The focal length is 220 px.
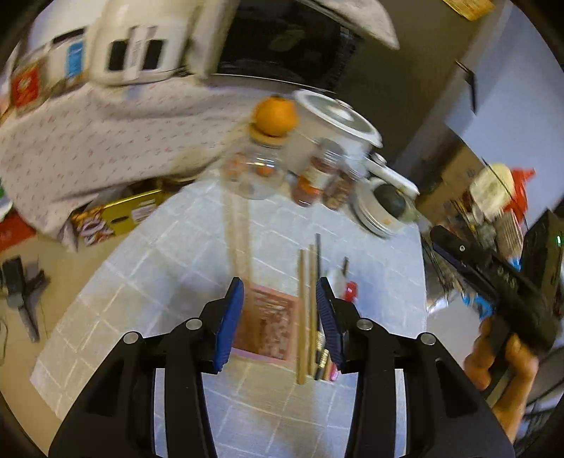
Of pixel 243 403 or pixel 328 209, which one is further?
pixel 328 209

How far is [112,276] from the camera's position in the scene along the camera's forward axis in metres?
0.239

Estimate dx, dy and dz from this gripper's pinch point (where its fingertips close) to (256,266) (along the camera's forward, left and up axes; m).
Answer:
(0.214, 0.041, -0.023)

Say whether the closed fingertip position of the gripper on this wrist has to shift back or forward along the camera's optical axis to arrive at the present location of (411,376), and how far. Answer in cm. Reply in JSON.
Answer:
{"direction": "back", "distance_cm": 7.5}

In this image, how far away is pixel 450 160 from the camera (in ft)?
3.285

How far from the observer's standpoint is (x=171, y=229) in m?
0.324

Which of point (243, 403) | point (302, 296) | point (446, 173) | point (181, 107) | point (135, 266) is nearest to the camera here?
point (243, 403)

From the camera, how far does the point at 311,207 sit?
48.0 cm

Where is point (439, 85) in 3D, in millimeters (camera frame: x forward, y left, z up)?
(462, -533, 492)

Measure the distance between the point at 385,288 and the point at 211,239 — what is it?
360 millimetres

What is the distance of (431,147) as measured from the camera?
1003 mm

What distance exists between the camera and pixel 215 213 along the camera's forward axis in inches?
14.83

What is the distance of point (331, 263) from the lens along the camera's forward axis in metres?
0.403

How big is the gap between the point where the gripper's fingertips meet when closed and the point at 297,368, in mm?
211

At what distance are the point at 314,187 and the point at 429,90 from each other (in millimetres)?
600

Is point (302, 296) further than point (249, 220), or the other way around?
point (249, 220)

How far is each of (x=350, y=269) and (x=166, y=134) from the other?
0.538m

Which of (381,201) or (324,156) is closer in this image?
(324,156)

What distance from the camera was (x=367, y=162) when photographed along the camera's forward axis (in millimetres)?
526

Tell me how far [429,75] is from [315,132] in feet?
1.819

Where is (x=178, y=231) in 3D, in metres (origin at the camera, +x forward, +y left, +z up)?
(0.327, 0.168, -0.002)

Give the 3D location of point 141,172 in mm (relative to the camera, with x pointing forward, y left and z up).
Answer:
(460, 362, 149)

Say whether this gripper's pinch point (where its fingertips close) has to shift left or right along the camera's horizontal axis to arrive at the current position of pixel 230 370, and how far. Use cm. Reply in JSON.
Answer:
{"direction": "left", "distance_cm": 6.7}

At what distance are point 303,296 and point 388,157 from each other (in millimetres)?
664

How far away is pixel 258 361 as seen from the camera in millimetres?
254

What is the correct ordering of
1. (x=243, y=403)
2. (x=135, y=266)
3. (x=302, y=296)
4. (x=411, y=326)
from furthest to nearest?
(x=411, y=326), (x=302, y=296), (x=135, y=266), (x=243, y=403)

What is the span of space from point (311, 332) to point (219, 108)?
0.557 metres
